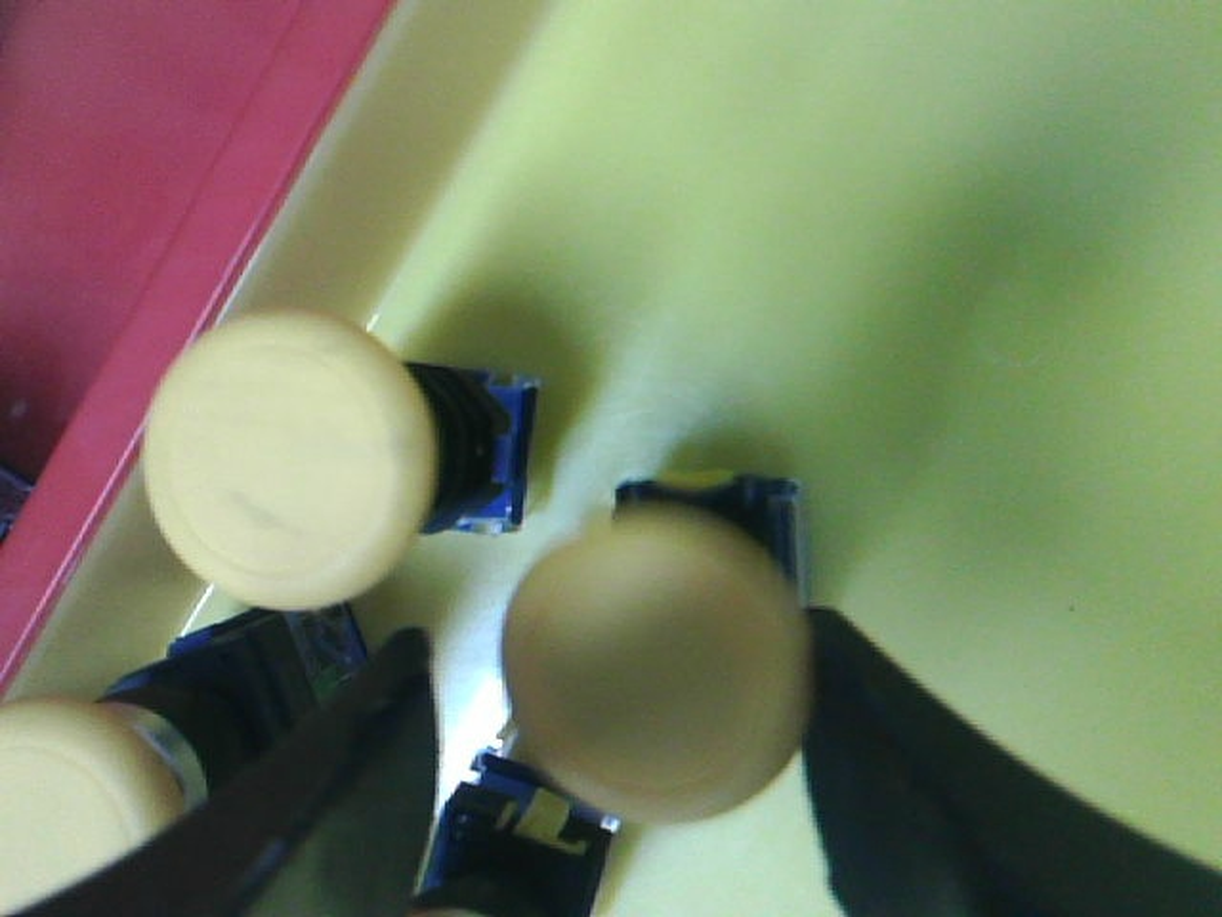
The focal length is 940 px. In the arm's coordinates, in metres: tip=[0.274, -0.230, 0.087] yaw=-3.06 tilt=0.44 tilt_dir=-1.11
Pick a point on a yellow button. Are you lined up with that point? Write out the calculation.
Yellow button: at (653, 663)
Going straight down, the gripper lands at: (629, 694)
Error right in the image ~ 0.003 m
Error up in the image ~ 0.006 m
Image right, in the arm's axes = (cos(yaw), sin(yaw)) = (cos(-3.06), sin(-3.06)) = (-0.997, -0.082)
Image up, in the arm's axes = (-sin(yaw), cos(yaw)) = (0.082, -0.997)
Move = error right * image right + error up * image up = 0.003 * (-0.997, -0.082) + 0.006 * (0.082, -0.997) = (-0.002, -0.006) m
Target = tip + move = (0.274, -0.230) + (-0.002, -0.006) = (0.272, -0.236) m
Distance to move = sqrt((-0.002)**2 + (-0.006)**2) = 0.006 m
Lined up (within 0.02 m)? 0.006 < 0.02, so yes
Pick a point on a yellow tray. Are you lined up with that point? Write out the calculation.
Yellow tray: at (957, 249)
Going straight down, the gripper lands at: (629, 694)
Error right in the image ~ 0.053 m
Error up in the image ~ 0.069 m
Image right, in the arm's axes = (cos(yaw), sin(yaw)) = (cos(-3.06), sin(-3.06)) = (-0.997, -0.082)
Image up, in the arm's axes = (-sin(yaw), cos(yaw)) = (0.082, -0.997)
Move = error right * image right + error up * image up = 0.053 * (-0.997, -0.082) + 0.069 * (0.082, -0.997) = (-0.047, -0.073) m
Target = tip + move = (0.274, -0.230) + (-0.047, -0.073) = (0.227, -0.303) m
Distance to move = sqrt((-0.047)**2 + (-0.073)**2) = 0.087 m
Lined up (within 0.02 m)? 0.087 >= 0.02, so no
